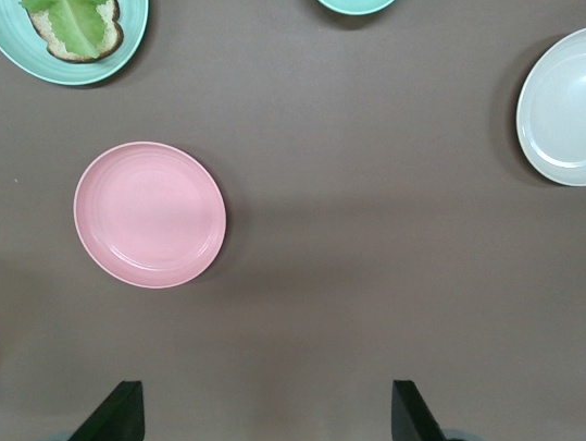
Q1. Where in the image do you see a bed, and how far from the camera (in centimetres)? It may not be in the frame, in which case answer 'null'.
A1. null

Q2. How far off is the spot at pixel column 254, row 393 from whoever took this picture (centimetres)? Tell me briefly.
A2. Roughly 64.5 centimetres from the viewpoint.

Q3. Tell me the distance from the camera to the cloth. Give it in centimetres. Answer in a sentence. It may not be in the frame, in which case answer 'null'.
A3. null

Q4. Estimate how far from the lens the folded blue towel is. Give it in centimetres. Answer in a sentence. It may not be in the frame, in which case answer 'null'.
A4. null

